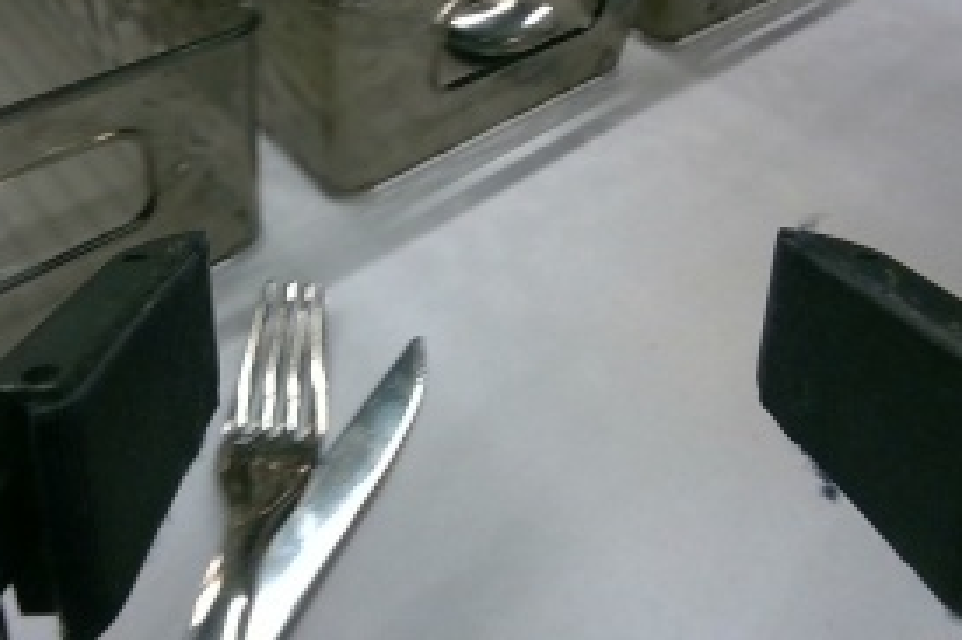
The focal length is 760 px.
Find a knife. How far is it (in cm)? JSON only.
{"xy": [351, 473], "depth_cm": 18.4}
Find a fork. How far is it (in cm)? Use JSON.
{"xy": [278, 417], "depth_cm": 19.2}
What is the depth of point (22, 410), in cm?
6.2
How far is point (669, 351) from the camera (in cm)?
22.2
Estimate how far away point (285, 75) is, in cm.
23.5
